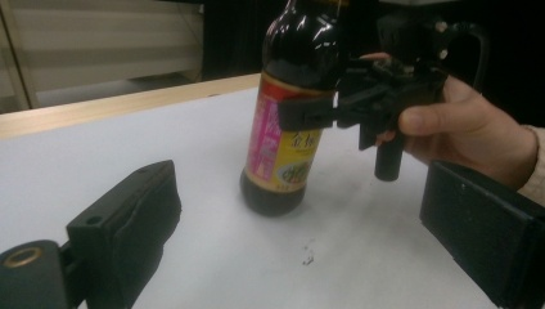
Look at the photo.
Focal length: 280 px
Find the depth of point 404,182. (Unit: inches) Approximately 14.6 inches
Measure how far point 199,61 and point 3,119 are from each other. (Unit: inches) Approximately 65.7 inches
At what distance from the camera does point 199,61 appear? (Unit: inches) Approximately 74.8 inches
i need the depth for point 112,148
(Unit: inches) Approximately 12.2 inches
